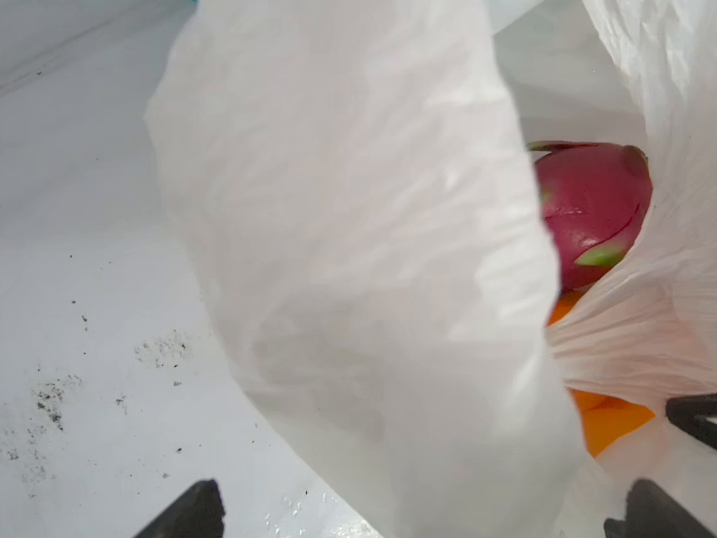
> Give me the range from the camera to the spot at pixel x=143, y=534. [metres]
The depth is 0.083 m.
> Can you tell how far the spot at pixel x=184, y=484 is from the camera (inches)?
10.9 in.
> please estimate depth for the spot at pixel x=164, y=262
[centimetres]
The camera is 28.3 cm from the spot at pixel x=164, y=262.
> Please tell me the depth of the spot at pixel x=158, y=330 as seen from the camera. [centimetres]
28.0 cm, roughly.
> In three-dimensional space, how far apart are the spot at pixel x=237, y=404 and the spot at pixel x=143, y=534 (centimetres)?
Somewhere around 20.3 cm.
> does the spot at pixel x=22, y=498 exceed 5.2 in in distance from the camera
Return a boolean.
true
